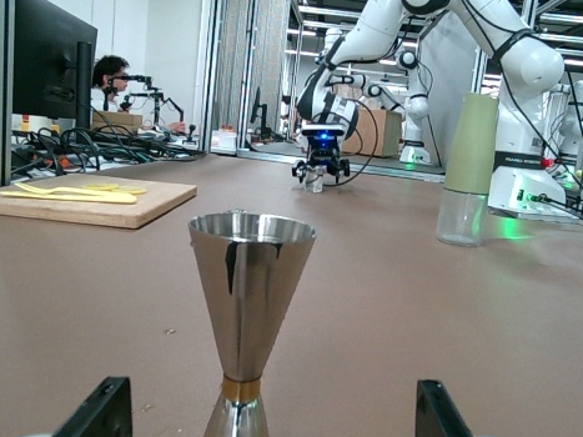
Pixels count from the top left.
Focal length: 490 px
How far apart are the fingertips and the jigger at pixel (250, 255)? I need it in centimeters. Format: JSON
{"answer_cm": 4.7}

